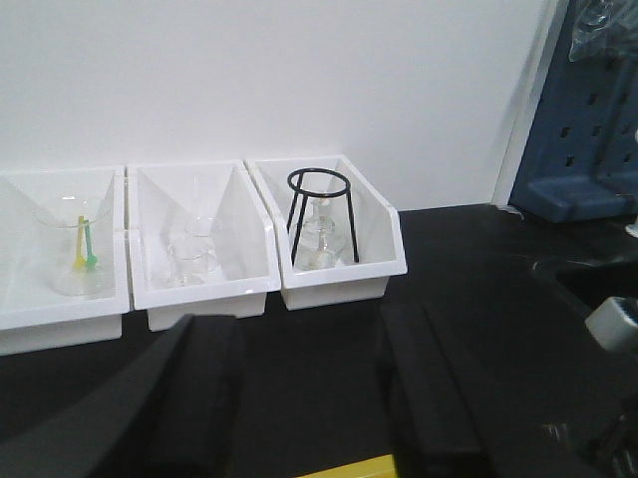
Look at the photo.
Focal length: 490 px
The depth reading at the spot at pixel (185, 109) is 66.6 cm.
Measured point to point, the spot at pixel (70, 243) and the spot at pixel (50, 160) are 13.4 cm apart.
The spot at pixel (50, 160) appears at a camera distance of 64.3 cm.
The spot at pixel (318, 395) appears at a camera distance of 50.0 cm.
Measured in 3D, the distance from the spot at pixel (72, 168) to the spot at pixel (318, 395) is 43.8 cm.
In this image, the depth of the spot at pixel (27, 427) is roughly 44.4 cm.
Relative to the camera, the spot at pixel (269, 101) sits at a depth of 69.7 cm.
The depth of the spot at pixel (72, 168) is 65.6 cm.
